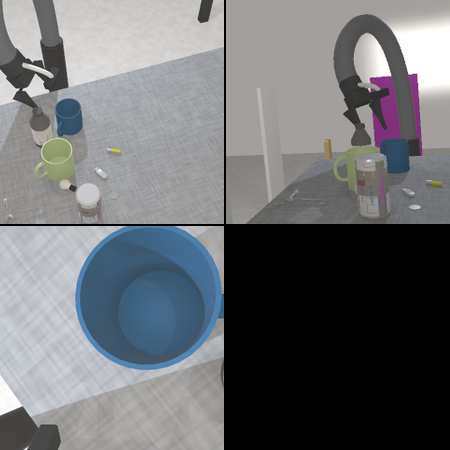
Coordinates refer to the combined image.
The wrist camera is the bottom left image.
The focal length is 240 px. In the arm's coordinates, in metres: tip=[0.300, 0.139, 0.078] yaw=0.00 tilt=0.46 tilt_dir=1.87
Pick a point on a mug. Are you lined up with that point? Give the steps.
Mug: at (154, 297)
Spot straight below the gripper: (164, 387)
Error right in the image ≈ -0.008 m
Error up in the image ≈ 0.084 m
Image right, in the arm's axes = (cos(yaw), sin(yaw)) = (cos(0.00), sin(0.00)) = (1.000, 0.000)
Image up, in the arm's axes = (-sin(yaw), cos(yaw)) = (0.000, 1.000)
Move = error right × image right + error up × image up = -0.008 × (1.000, 0.000) + 0.084 × (0.000, 1.000) = (-0.008, 0.084) m
Target = tip + move = (0.300, 0.139) + (-0.008, 0.084) = (0.292, 0.223) m
Length of the move = √((-0.008)² + 0.084²) = 0.084 m
Lined up (within 0.02 m)? 0.084 ≥ 0.02, so no
